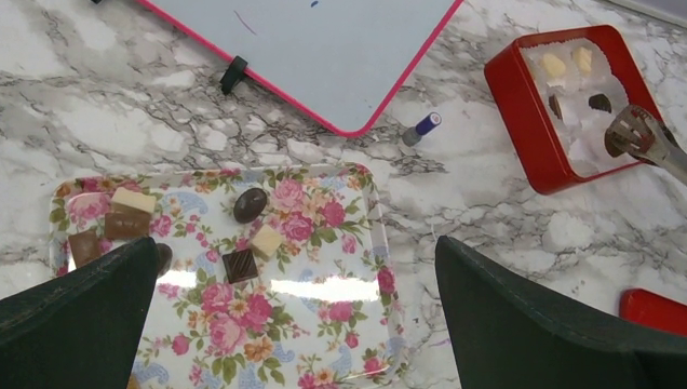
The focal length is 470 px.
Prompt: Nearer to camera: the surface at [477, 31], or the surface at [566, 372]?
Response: the surface at [566, 372]

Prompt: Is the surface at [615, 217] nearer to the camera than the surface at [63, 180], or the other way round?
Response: the surface at [63, 180]

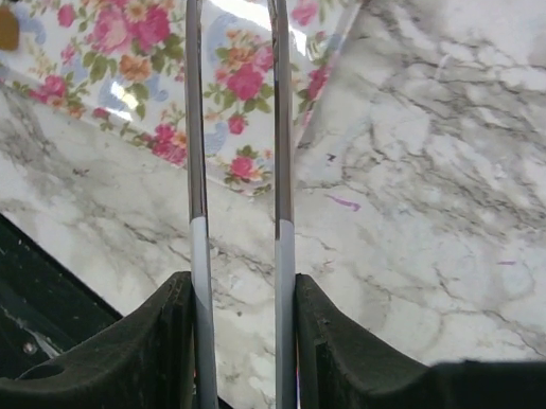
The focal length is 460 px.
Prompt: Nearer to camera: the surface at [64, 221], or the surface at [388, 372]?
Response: the surface at [388, 372]

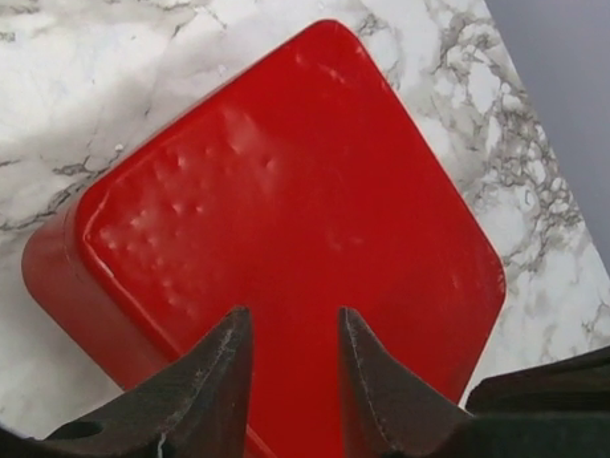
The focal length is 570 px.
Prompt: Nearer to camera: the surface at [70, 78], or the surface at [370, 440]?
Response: the surface at [370, 440]

